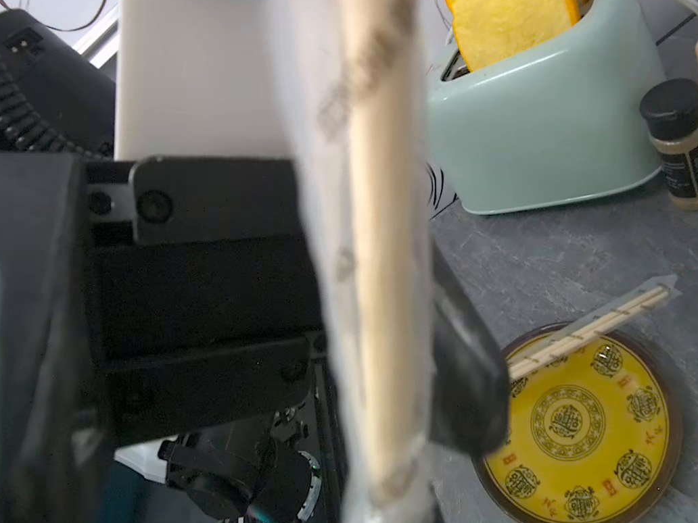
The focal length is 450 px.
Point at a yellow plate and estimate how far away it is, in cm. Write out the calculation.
Pixel: (632, 435)
Endpoints: (491, 494), (668, 402)
Apparent size = √((668 − 491)² + (494 − 402)²) = 199 px
Physical size ≈ 13.7 cm
Distance = focal length × physical size ÷ apparent size = 450 × 13.7 ÷ 199 = 31.0 cm
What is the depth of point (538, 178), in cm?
44.9
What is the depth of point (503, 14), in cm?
39.5
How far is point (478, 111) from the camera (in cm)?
42.5
